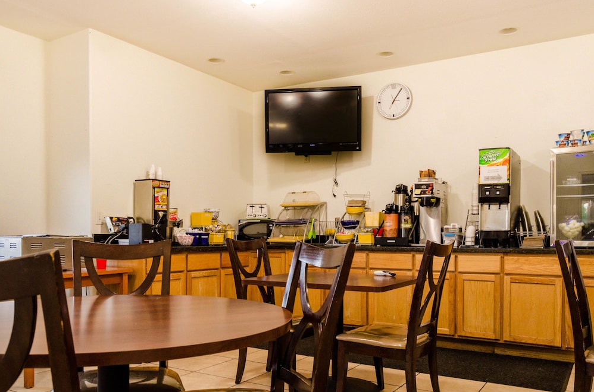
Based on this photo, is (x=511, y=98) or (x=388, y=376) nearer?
(x=388, y=376)

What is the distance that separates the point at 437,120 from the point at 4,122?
13.9 feet

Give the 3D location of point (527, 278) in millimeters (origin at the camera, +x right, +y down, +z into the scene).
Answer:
(1912, 690, 4246)

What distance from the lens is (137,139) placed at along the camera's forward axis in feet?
16.5

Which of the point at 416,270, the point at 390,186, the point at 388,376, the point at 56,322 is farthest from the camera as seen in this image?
the point at 390,186

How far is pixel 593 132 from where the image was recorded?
4484 mm

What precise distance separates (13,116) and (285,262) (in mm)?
2959

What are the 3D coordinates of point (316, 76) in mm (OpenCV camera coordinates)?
(239, -1426, 6105)

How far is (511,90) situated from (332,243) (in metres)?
2.40

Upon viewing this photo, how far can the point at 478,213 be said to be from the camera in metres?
4.99

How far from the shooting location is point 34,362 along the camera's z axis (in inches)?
42.4

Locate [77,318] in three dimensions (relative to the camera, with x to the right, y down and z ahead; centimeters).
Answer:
(-70, 39, 162)

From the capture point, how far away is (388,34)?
15.6ft

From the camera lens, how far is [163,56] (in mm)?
5375

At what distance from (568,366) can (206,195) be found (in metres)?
3.92

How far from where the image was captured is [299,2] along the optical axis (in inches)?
161

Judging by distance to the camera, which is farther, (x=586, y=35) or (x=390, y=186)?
(x=390, y=186)

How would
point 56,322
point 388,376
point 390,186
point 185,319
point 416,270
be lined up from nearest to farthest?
point 56,322
point 185,319
point 388,376
point 416,270
point 390,186

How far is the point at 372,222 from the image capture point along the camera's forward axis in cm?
536

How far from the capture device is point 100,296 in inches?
89.0

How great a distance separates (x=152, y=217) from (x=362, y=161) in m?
2.48

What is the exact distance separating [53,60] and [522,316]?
191 inches
